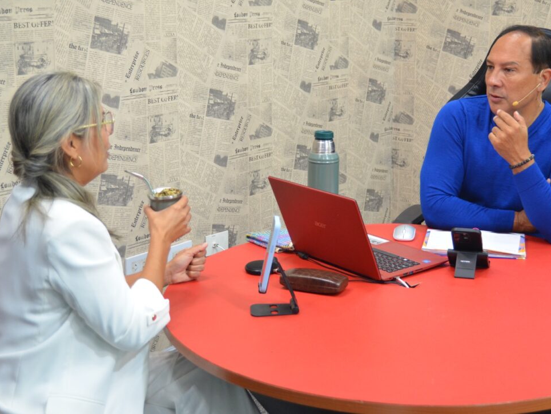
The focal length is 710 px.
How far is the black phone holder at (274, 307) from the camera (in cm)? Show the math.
Edge pixels: (274, 258), (274, 315)
True span across the view ≈ 13.3 cm
Apparent span = 315 − 258 = 57 px
Depth = focal length × true span ÷ apparent span = 710 × 13.3 ÷ 57 = 165.7 cm
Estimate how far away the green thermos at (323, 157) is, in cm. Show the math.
Edge pixels: (324, 129), (323, 190)
True span across the view ≈ 21.1 cm
Apparent span = √((324 − 323)² + (190 − 129)²) = 61 px
Depth = focal length × true span ÷ apparent span = 710 × 21.1 ÷ 61 = 245.6 cm
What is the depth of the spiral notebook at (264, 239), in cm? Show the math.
Edge pixels: (247, 240), (290, 237)
True span across the view ≈ 12.9 cm
Apparent span = √((290 − 247)² + (240 − 237)²) = 43 px
Depth = focal length × true span ÷ apparent span = 710 × 12.9 ÷ 43 = 213.0 cm
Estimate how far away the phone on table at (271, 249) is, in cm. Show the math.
Edge pixels: (278, 215), (261, 293)
True span across the view ≈ 18.3 cm
Apparent span = √((278 − 261)² + (293 − 215)²) = 80 px
Depth = focal length × true span ÷ apparent span = 710 × 18.3 ÷ 80 = 162.4 cm
